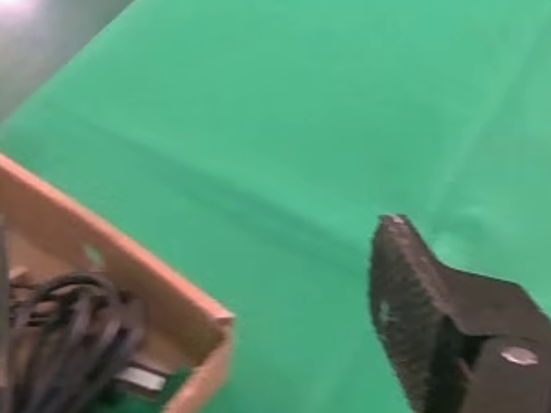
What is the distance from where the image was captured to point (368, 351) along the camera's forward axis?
1.333 feet

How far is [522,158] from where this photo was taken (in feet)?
1.61

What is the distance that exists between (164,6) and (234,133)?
0.13 m

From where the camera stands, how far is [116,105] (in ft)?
1.64

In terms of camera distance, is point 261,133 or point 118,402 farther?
point 261,133

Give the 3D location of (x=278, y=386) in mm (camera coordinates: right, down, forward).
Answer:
(0, 87, 390)

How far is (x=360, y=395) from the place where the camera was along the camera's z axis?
391 mm

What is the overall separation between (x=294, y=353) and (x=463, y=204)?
5.34 inches

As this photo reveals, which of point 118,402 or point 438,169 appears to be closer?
point 118,402

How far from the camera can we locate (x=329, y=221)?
45.3 centimetres

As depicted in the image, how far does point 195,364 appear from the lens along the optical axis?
381 mm

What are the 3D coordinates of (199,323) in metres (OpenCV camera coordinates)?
(-0.035, 0.053, 0.359)

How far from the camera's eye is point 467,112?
0.51m

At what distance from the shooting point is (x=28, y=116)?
488 millimetres

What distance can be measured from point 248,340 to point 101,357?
0.08 metres

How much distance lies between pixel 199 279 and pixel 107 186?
84 millimetres

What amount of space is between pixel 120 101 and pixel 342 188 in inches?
5.90

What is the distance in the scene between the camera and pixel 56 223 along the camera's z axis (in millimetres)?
390

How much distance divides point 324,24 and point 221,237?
0.627 feet

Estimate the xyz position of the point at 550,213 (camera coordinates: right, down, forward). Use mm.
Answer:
(147, 4, 467)
